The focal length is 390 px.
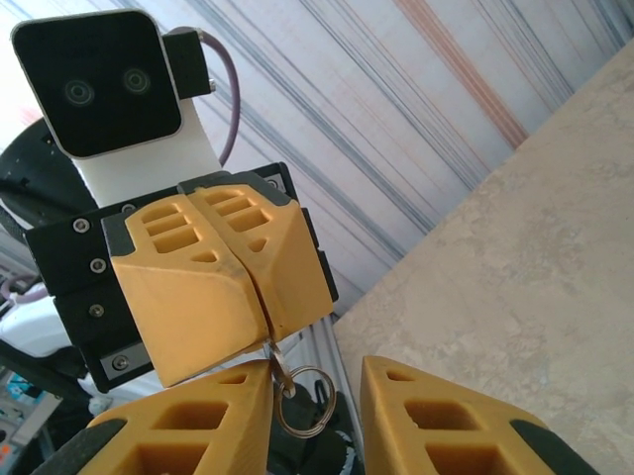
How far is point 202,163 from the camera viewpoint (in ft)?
0.51

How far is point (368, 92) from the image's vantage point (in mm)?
640

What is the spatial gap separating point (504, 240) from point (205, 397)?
53.3 centimetres

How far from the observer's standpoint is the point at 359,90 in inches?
25.09

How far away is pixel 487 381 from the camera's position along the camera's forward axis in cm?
41.6

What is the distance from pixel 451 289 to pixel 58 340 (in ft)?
1.54

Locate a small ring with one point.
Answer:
(301, 398)

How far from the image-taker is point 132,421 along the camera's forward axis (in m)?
0.06

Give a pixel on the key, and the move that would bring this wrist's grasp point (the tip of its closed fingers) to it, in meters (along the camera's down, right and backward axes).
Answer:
[269, 352], offset (-0.007, -0.011, 0.006)

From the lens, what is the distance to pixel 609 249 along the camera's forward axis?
0.41m

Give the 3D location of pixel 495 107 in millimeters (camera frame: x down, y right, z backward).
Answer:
(-223, 316, -676)

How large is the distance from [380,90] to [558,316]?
1.401 feet

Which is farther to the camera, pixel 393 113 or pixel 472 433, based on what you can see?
pixel 393 113

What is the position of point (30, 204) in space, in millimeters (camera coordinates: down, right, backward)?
(-15, -142, -193)

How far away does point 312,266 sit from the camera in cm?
10.3

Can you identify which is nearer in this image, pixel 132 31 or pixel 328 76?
pixel 132 31

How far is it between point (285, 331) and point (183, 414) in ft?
0.08

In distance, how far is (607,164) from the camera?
0.48 meters

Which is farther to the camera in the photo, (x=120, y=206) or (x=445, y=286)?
(x=445, y=286)
